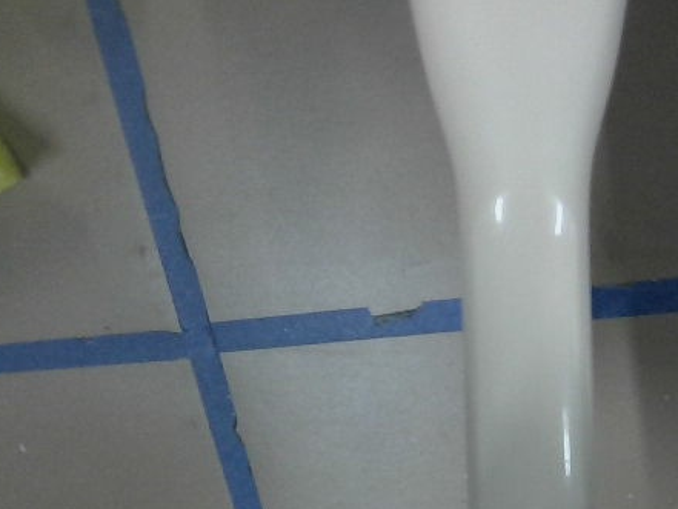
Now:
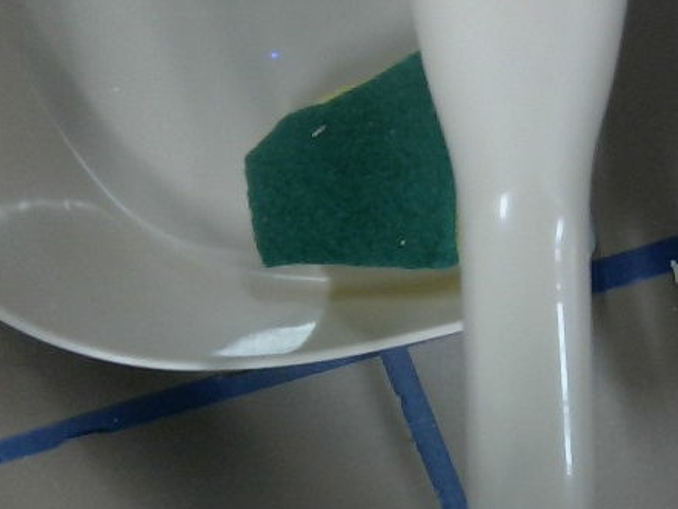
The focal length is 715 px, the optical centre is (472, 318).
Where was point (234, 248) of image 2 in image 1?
out of view
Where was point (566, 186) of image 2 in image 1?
moved
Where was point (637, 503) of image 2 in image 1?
out of view
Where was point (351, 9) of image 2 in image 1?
out of view
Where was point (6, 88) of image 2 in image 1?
out of view
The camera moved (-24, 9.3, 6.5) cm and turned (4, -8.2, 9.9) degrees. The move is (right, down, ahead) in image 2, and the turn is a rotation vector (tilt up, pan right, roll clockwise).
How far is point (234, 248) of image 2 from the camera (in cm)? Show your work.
In image 1: out of view, so can't triangulate
Depth by eye ~ 22.5 cm
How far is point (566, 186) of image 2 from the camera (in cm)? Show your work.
In image 1: it moved, so can't triangulate
Depth by eye ~ 12.3 cm
